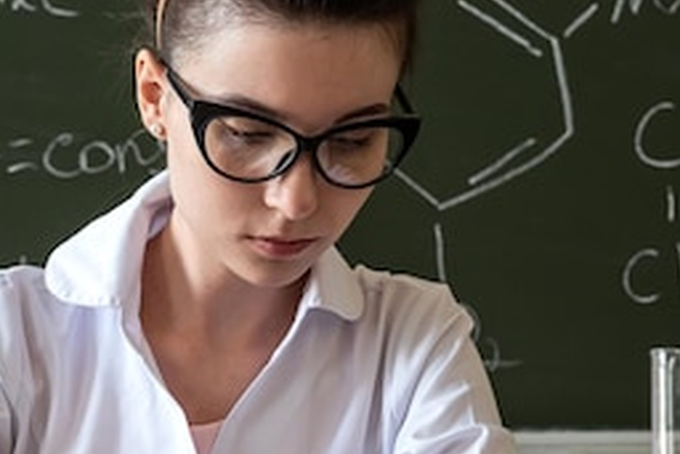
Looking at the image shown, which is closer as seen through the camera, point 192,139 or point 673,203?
point 192,139

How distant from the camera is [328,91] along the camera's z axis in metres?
1.78

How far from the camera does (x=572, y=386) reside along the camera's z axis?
9.12 feet

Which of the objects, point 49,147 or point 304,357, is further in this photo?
point 49,147

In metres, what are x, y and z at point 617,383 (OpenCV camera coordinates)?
(0.36, 0.21, 2.78)

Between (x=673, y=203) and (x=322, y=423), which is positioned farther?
(x=673, y=203)

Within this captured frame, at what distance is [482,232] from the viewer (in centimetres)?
281

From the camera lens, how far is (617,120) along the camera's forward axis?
111 inches

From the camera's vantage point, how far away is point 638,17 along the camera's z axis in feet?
9.36

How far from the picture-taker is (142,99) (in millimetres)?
2018

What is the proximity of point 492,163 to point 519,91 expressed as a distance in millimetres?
104

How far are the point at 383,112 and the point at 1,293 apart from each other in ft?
1.38

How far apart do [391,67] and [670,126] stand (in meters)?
1.05

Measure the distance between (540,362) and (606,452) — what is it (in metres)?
0.15

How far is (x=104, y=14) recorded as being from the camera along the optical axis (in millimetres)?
2838

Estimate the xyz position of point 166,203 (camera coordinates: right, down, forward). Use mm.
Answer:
(-175, -24, 2102)

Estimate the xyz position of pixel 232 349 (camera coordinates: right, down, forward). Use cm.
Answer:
(-10, 12, 204)

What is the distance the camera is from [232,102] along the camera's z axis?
5.85ft

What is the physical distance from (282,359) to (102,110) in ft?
3.01

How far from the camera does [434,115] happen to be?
2.83 meters

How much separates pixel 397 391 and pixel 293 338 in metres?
0.11
